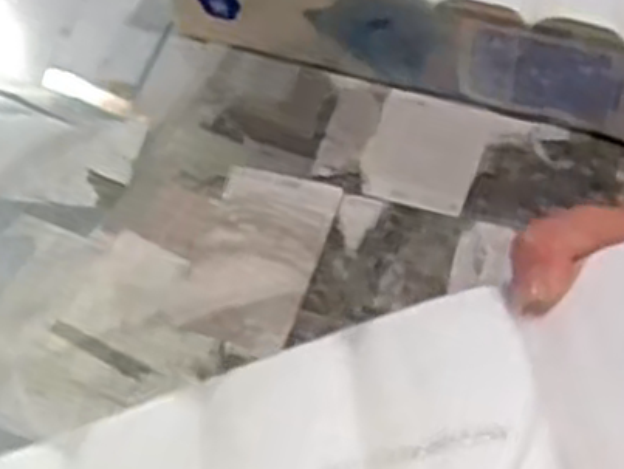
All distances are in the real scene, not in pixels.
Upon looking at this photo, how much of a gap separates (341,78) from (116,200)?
0.179m

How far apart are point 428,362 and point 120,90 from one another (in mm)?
458

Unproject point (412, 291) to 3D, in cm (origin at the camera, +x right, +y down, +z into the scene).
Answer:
(6.2, 3.5, 67.7)

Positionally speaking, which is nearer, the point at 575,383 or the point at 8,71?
the point at 575,383

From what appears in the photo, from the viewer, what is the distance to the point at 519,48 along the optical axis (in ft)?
2.297

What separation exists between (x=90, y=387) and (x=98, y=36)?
0.293m

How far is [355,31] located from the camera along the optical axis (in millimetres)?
752

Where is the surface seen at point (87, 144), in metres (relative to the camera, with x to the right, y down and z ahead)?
(-0.153, -0.061, 0.767)

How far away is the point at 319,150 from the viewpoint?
751 millimetres

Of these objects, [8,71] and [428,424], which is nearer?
[428,424]

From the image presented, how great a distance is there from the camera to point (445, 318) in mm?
418

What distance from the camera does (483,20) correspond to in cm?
69.9

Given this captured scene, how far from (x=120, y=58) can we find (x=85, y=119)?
0.061 m

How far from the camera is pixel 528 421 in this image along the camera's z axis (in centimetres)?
35.7

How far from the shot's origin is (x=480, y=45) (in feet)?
2.343

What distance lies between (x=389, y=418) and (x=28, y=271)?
386 millimetres

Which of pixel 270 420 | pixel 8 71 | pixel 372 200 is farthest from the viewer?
pixel 8 71

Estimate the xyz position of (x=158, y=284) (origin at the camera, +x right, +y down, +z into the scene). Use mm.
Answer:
(-95, 31, 690)

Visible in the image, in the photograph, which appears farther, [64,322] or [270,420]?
[64,322]

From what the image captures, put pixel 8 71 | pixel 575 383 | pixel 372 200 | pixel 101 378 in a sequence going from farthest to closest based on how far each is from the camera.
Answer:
pixel 8 71 → pixel 372 200 → pixel 101 378 → pixel 575 383

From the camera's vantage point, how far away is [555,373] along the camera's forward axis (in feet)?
1.229

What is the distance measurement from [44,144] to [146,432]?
38.0 centimetres

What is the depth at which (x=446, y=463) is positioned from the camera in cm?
35.1
